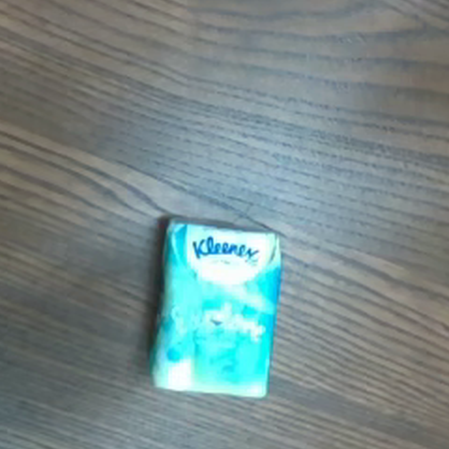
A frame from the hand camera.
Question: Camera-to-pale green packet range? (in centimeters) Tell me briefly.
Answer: Maybe 26.8cm.

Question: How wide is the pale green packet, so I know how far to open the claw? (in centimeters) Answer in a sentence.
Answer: My estimate is 5.1cm.

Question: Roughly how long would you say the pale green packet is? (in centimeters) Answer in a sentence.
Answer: I make the pale green packet about 7.4cm.

